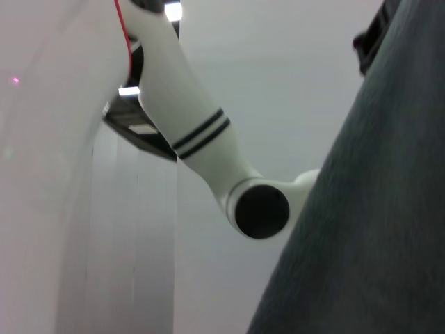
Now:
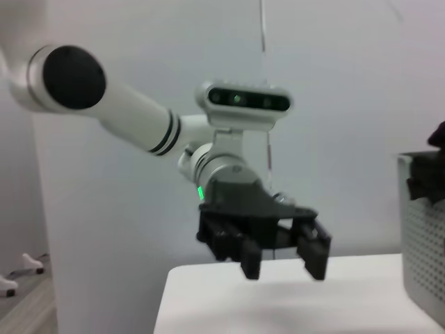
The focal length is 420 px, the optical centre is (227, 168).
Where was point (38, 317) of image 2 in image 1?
out of view
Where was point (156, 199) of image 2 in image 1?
out of view
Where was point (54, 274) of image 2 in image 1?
out of view
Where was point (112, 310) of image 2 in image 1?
out of view
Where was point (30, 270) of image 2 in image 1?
out of view
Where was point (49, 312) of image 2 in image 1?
out of view
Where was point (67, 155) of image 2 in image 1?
[201, 298]
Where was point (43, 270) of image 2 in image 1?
out of view
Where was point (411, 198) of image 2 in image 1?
out of view
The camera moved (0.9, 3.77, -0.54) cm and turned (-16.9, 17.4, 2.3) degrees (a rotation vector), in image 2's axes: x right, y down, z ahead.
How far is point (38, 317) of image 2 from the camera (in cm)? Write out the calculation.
Same point in image 1: out of view, so can't triangulate
Estimated depth ≈ 217.5 cm
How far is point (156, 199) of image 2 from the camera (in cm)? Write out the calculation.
Same point in image 1: out of view, so can't triangulate
Estimated depth ≈ 75.9 cm
